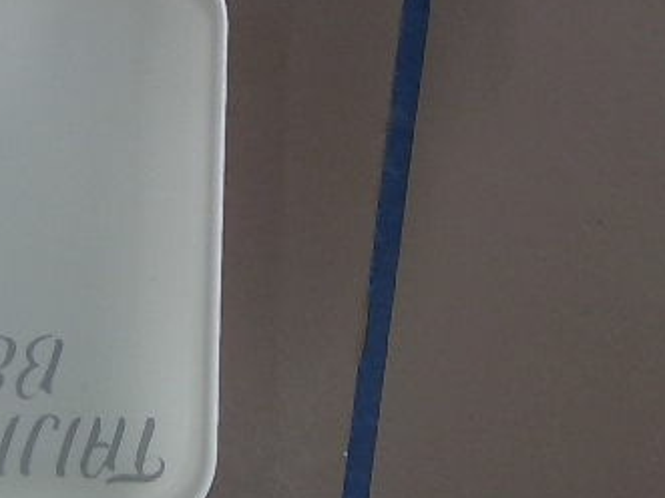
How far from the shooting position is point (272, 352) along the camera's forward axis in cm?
35.5

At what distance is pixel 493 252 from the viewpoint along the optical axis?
0.362m

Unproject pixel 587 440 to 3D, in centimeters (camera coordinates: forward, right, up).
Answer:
(37.6, 9.7, -7.3)

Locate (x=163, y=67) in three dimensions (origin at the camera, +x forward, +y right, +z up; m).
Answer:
(0.336, -0.062, 0.067)

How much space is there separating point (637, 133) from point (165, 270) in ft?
0.608

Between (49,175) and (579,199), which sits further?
(579,199)

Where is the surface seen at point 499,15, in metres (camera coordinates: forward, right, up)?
(0.351, 0.062, 0.088)

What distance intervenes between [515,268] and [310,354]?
0.277 ft

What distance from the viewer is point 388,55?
0.348 m

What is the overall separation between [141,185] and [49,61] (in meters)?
0.058

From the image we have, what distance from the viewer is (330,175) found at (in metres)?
0.350

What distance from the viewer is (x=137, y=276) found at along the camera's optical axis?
1.131 ft

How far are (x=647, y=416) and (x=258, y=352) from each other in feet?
0.498

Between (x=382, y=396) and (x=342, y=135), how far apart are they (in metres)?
0.101

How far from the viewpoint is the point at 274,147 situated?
34.6 cm

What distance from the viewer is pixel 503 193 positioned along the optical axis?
36.0 cm

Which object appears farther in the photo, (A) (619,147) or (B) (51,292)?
(A) (619,147)

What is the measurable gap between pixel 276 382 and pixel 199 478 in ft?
0.151

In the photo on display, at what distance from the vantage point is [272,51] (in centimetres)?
34.2

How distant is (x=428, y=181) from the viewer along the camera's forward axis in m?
0.355
